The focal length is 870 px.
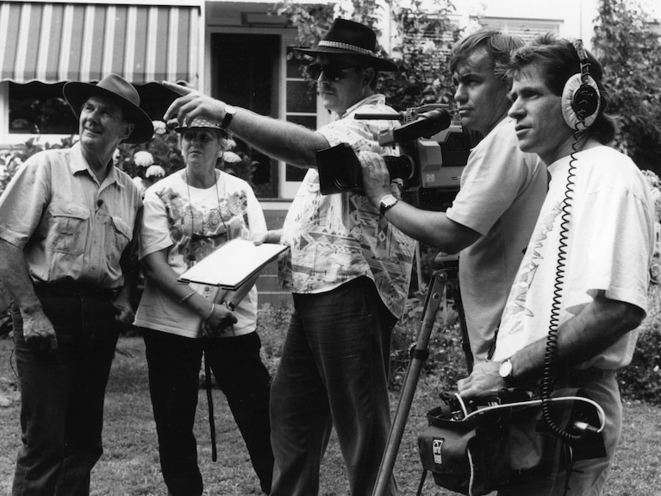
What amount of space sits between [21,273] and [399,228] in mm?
1896

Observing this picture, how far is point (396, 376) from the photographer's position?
279 inches

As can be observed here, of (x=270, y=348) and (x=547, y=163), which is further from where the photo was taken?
(x=270, y=348)

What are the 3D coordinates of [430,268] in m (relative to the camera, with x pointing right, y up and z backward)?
(1.12, -0.23, -9.75)

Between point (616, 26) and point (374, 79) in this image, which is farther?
point (616, 26)

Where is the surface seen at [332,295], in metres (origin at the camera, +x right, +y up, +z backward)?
(0.01, -0.17, -3.15)

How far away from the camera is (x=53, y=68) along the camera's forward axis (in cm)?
1076

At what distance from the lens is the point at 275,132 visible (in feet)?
9.14

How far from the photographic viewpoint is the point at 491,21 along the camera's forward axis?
1154cm

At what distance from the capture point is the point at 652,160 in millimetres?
11358

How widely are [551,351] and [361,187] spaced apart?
0.93 metres

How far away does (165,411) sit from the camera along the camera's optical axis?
419cm

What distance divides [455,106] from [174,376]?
6.45m

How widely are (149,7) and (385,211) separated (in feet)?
31.1

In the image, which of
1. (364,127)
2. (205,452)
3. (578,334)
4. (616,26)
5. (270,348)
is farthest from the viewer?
(616,26)

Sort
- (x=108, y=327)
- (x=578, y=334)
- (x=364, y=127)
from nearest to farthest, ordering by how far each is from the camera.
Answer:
1. (x=578, y=334)
2. (x=364, y=127)
3. (x=108, y=327)

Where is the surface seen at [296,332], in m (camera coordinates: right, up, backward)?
(-0.13, -0.33, -3.35)

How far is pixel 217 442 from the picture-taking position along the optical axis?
571 cm

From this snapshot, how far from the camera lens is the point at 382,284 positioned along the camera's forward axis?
322 cm

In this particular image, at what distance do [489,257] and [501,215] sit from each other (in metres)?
0.16

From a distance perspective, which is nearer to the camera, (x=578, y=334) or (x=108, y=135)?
(x=578, y=334)

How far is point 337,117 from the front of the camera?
356 centimetres

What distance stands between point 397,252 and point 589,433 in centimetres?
145
